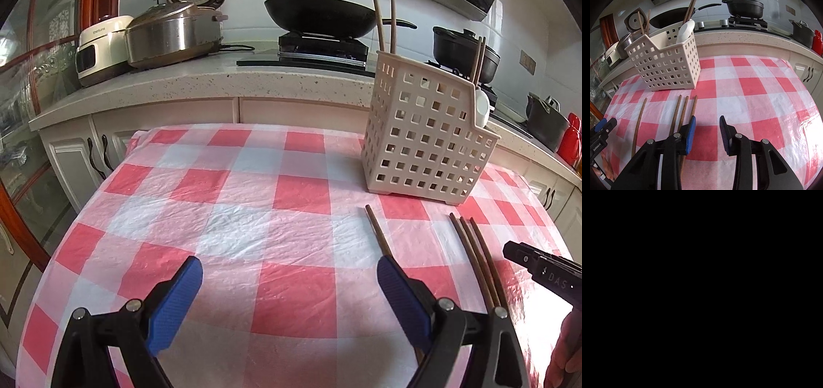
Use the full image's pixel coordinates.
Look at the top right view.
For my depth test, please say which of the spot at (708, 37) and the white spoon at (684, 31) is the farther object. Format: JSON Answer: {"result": "spot at (708, 37)"}
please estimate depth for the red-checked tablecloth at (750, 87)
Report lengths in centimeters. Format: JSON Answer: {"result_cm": 18.2}
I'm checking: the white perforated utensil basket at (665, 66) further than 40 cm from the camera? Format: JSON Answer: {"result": false}
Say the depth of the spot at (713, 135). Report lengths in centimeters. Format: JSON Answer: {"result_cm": 12.9}
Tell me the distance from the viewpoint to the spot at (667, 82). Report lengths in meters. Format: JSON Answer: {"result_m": 0.194}
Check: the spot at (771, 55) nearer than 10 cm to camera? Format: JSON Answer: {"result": false}
